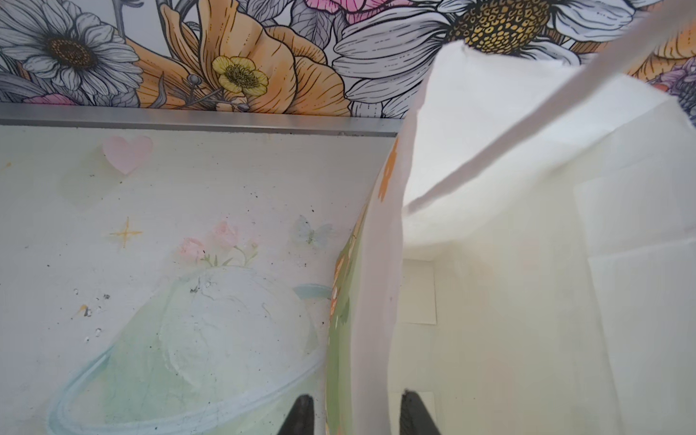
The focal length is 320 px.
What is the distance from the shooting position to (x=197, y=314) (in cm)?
32.9

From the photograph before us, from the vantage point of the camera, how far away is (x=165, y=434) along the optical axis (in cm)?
28.9

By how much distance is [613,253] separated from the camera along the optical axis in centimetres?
15.6

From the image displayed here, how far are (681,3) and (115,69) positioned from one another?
593 millimetres

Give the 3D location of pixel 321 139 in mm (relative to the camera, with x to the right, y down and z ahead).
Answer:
(-34, -94, 424)

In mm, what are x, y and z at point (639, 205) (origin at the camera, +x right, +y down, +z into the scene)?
(138, -5, 148)

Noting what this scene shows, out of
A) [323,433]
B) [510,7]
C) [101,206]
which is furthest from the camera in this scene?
[101,206]

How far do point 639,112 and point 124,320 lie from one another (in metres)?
0.42

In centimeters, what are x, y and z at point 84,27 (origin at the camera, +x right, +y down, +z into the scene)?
(-25.6, -17.3, 33.0)

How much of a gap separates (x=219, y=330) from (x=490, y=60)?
317mm

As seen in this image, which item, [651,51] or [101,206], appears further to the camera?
[651,51]

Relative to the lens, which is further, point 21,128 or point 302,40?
point 21,128

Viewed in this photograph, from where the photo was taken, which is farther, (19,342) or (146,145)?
(146,145)

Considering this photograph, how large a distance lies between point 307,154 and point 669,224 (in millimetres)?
345

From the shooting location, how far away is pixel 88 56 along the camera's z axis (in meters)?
0.36

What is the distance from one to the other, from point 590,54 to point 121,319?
58.4 cm

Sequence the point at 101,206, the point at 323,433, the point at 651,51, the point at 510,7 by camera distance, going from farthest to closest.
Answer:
the point at 651,51, the point at 101,206, the point at 510,7, the point at 323,433

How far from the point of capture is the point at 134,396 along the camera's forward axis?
0.30m

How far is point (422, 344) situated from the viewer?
0.34 meters

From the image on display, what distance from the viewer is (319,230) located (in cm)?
37.7

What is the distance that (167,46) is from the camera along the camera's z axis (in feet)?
1.15

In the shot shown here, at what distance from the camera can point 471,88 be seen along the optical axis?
0.456ft

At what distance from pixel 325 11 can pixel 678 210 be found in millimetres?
311
